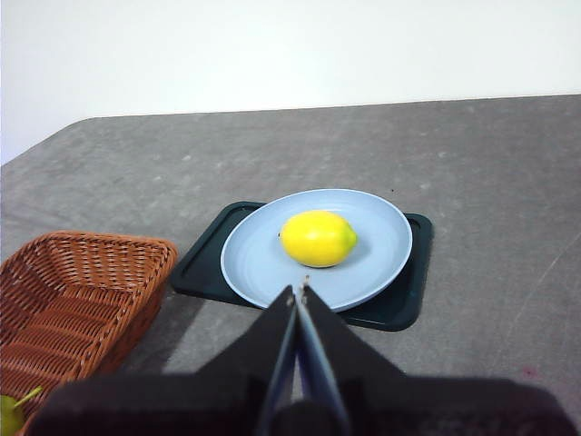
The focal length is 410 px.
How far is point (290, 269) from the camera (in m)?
0.426
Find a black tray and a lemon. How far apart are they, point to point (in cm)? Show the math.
Black tray: at (399, 304), depth ≈ 36.8 cm
Lemon: at (318, 239), depth ≈ 38.4 cm
Gap in the image plane ≈ 9.3 cm
Depth gap = 38.4 - 36.8 = 1.6 cm
Total distance = √(gap in the image plane² + depth gap²) = √(9.3² + 1.6²) = 9.4 cm
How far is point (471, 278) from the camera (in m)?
0.387
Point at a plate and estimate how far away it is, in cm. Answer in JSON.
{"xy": [382, 231], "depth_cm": 44.0}
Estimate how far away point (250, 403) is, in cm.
6.1
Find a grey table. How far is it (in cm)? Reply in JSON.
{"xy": [508, 181], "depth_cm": 49.7}
